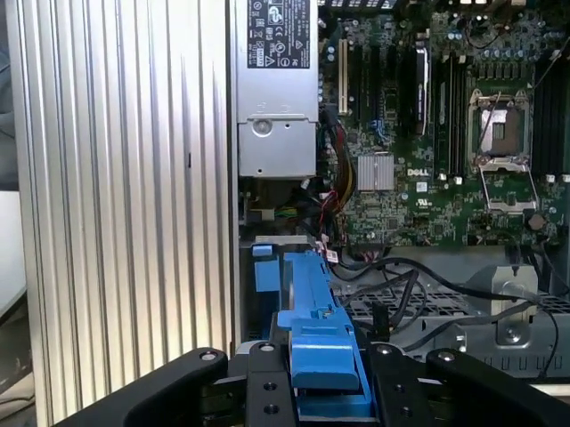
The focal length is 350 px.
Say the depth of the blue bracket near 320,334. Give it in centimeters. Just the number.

11.1

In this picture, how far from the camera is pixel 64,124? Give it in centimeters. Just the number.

45.8

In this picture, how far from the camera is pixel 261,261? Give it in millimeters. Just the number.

305

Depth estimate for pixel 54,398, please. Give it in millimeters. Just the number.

477

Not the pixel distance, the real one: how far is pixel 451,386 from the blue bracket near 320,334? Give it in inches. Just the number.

1.5

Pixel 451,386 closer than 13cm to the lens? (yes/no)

yes

